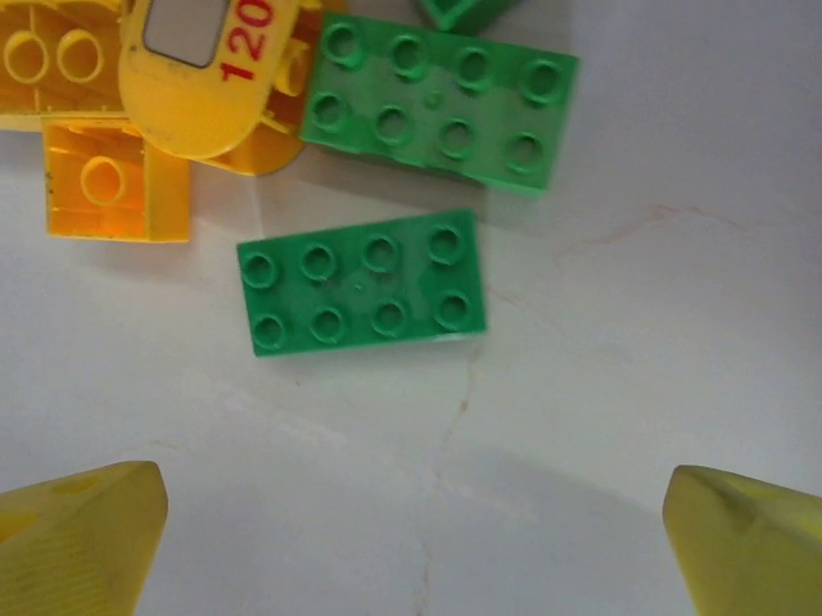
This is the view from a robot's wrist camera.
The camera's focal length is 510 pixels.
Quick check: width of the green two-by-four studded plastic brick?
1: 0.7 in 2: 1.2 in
2
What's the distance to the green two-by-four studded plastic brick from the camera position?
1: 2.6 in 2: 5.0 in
2
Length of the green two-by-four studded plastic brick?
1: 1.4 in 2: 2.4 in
2
